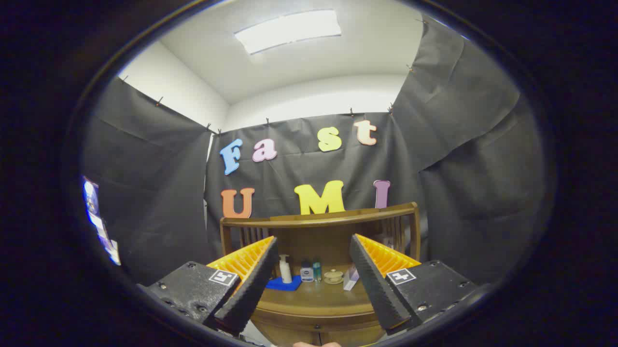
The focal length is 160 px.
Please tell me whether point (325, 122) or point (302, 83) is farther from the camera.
Point (302, 83) is farther.

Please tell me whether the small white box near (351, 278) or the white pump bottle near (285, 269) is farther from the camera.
The white pump bottle is farther.

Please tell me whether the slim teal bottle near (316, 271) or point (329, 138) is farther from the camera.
Point (329, 138) is farther.

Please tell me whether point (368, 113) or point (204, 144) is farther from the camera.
Point (368, 113) is farther.

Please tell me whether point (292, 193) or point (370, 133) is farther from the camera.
Point (370, 133) is farther.

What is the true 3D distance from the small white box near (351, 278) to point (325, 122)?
Close to 1.42 meters.

